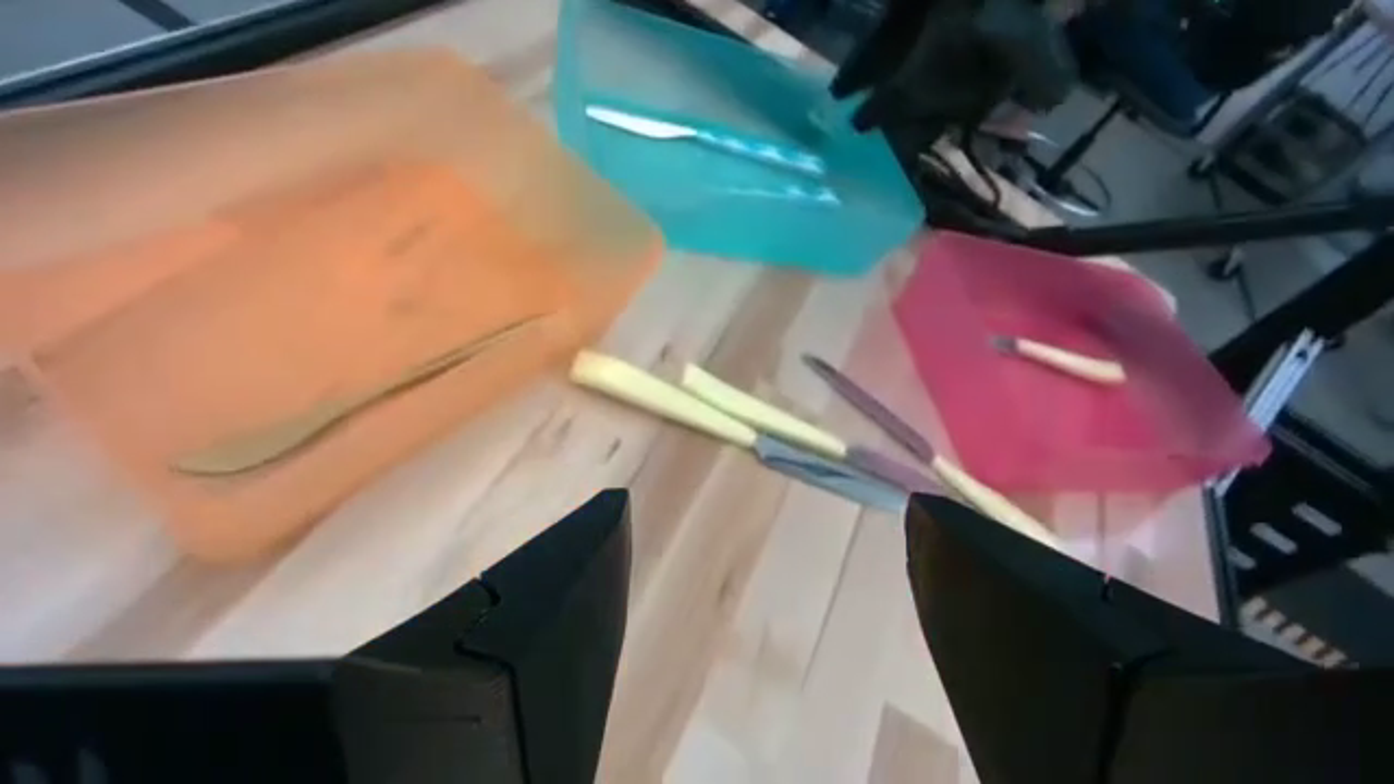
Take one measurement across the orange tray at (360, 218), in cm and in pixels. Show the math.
Physical size ~ 25.4 cm
Edge pixels: (48, 392), (503, 96)
Size in the image = sqrt((503 - 48)**2 + (392 - 96)**2) = 543 px
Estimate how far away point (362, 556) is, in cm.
28.6
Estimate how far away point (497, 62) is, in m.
0.520
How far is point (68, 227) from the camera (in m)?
0.309
